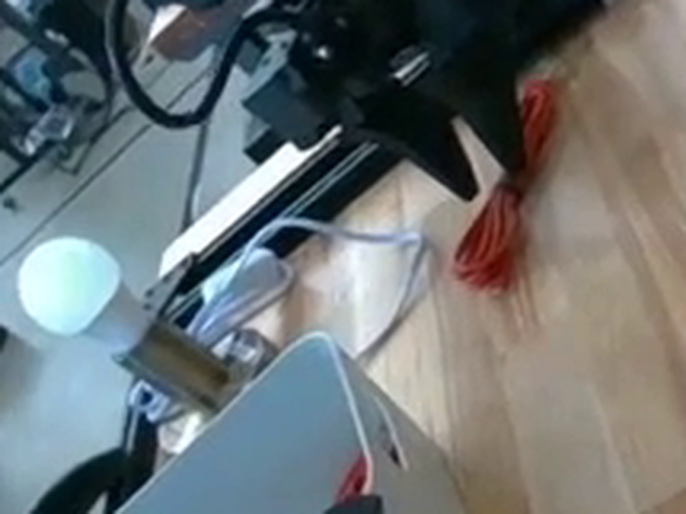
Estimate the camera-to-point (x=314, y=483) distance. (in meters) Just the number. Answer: 0.500
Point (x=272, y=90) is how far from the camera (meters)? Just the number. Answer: 0.500
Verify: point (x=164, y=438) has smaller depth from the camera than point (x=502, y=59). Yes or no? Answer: No.
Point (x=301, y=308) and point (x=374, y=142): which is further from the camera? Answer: point (x=301, y=308)
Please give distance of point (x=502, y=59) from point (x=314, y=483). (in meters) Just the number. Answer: 0.232
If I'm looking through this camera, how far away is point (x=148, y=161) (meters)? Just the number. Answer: 5.047
